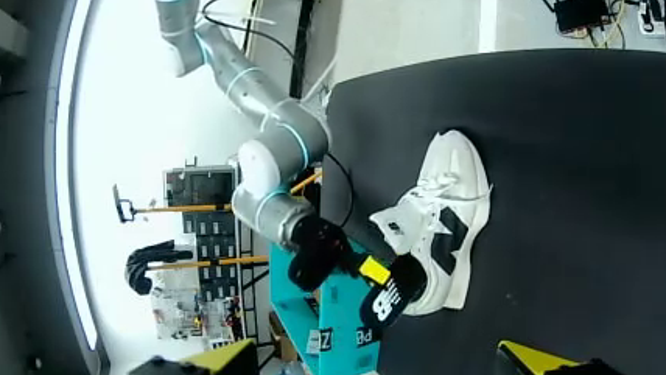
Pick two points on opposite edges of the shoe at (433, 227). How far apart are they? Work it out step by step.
Actual size ≈ 15.5 cm
Opposite edges: (388, 244), (489, 207)
Size in pixels = sqrt((489 - 388)^2 + (244 - 207)^2) = 108 px
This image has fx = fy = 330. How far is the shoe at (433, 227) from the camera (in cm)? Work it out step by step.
Distance from the camera = focal length * actual size / size in pixels = 330 * 15.5 / 108 = 47.4 cm
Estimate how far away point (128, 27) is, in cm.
203.5
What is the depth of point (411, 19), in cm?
171.0
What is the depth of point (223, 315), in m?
3.293
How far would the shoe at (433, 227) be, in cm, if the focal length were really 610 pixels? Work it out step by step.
Distance from the camera = focal length * actual size / size in pixels = 610 * 15.5 / 108 = 87.5 cm
